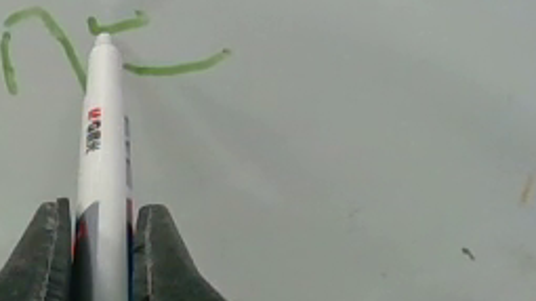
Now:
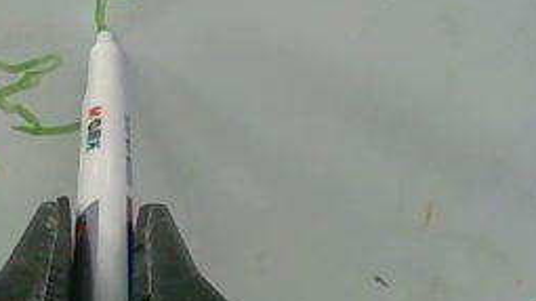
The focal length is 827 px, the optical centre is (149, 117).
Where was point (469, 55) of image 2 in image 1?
out of view
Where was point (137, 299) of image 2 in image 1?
on the gripper
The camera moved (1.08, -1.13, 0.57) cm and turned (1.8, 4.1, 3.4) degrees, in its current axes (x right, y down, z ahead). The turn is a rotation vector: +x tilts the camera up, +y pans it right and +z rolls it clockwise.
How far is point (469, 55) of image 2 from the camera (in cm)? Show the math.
In image 1: out of view, so can't triangulate
Depth by eye ≈ 21.0 cm
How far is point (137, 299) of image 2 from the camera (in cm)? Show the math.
In image 1: it moves with the camera, so can't triangulate
Depth by eye ≈ 10.2 cm
